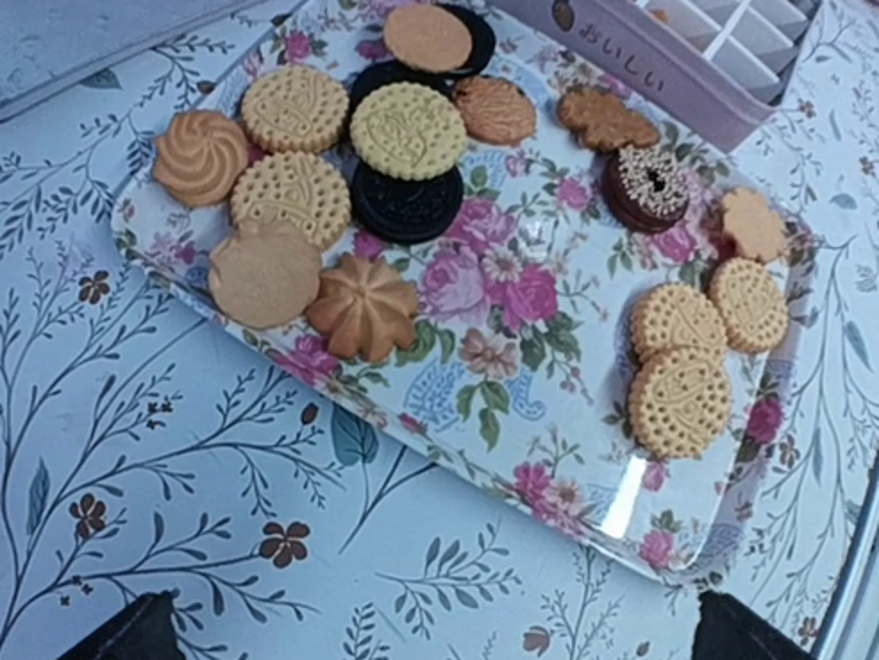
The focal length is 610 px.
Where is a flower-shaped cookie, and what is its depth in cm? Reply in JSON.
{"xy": [365, 308], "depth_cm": 22.5}
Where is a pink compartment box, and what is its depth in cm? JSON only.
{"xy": [708, 36], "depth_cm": 27.7}
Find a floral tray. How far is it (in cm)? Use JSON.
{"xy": [508, 385], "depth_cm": 24.1}
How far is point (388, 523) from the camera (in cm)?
21.9
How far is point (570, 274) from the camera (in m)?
0.26
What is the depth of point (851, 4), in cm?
43.1
